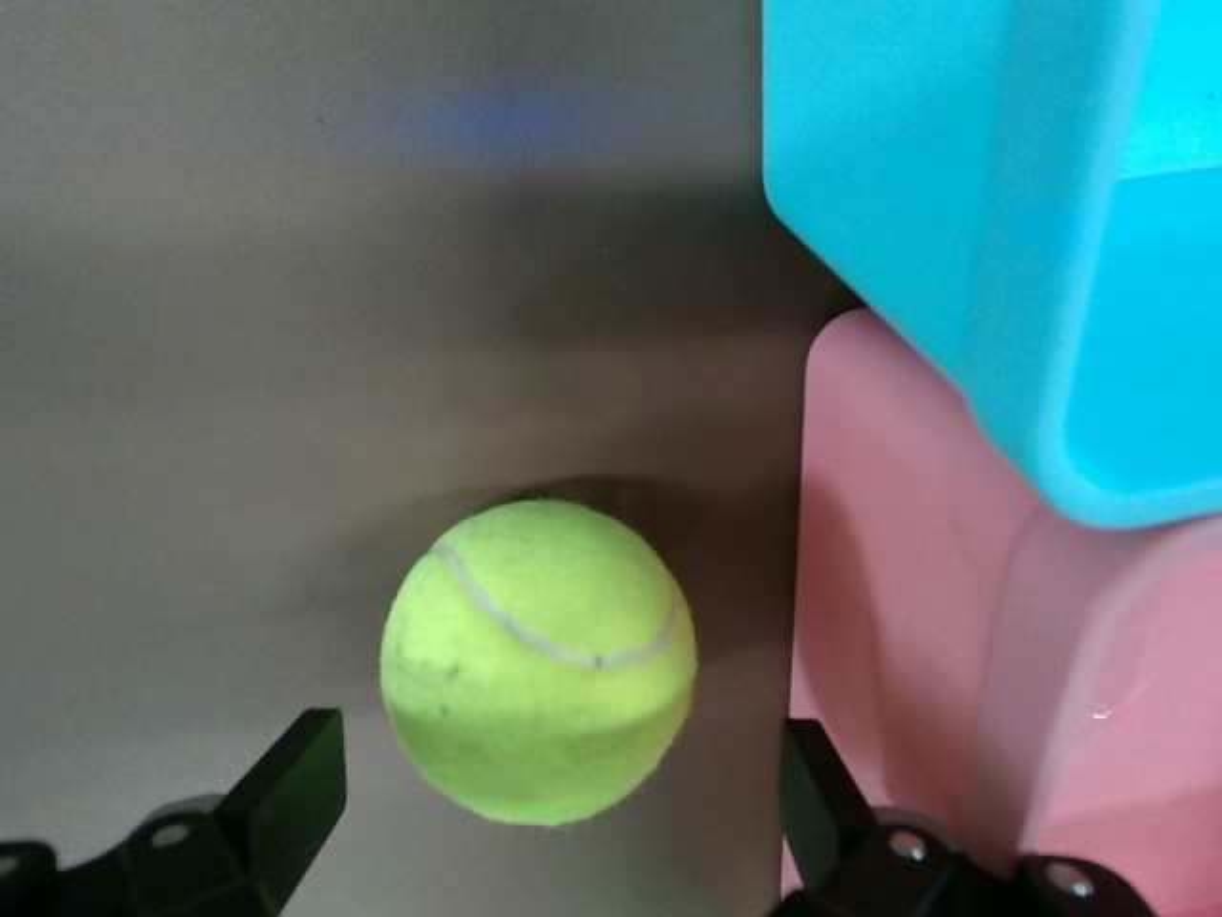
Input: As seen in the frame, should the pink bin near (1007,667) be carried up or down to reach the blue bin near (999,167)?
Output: up
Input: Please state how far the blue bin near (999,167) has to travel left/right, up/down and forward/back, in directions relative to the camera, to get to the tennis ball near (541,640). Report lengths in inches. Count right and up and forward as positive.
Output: [-1.9, -2.4, 2.8]
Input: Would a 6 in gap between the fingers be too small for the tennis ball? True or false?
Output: False.
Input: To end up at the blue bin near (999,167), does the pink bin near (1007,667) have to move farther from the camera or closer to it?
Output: closer
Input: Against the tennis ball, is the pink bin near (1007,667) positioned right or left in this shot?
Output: right
